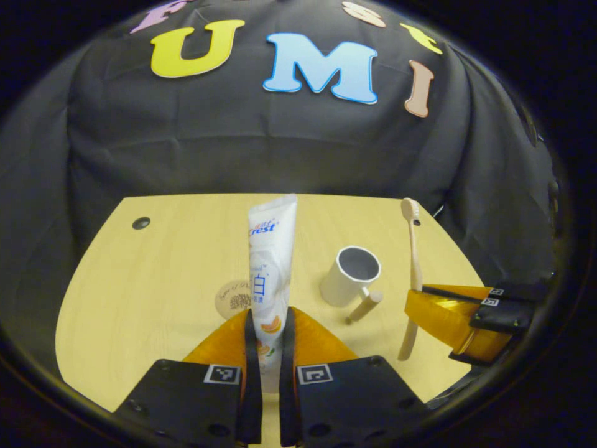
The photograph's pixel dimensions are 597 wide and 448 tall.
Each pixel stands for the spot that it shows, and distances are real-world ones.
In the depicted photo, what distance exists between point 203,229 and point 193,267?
5.42 inches

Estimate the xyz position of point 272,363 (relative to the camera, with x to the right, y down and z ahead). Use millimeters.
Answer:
(-12, 95, 92)

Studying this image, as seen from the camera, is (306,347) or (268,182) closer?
(306,347)

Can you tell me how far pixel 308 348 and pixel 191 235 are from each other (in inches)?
17.94

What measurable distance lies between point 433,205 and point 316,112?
0.900m

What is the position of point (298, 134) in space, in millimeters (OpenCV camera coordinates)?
(9, -385, 683)

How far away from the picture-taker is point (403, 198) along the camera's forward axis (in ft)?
3.072

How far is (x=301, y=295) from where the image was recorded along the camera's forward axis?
14.29 inches

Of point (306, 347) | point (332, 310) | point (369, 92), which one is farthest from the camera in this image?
point (369, 92)

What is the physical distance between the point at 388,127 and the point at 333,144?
0.272 m

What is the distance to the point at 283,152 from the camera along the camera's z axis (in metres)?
0.721

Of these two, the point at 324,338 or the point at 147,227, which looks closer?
the point at 324,338

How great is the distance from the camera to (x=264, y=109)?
60.3cm

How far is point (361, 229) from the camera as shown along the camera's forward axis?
0.581 metres

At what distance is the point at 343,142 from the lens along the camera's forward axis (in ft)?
2.352

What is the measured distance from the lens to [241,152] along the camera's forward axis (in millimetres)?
686

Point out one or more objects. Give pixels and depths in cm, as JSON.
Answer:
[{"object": "toothpaste", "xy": [270, 267], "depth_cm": 10.6}]

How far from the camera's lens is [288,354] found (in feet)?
0.264
